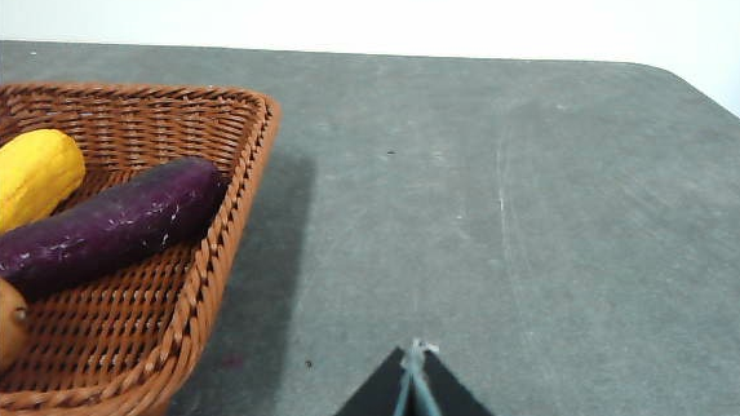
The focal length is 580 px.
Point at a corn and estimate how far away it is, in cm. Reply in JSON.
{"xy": [34, 175], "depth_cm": 32.3}
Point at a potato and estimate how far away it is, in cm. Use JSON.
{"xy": [7, 321], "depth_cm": 21.8}
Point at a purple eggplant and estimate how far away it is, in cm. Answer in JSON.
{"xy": [110, 224], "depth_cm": 29.0}
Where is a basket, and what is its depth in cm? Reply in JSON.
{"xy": [189, 288], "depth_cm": 22.5}
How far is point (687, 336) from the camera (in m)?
0.32
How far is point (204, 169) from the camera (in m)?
0.34
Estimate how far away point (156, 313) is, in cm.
29.1
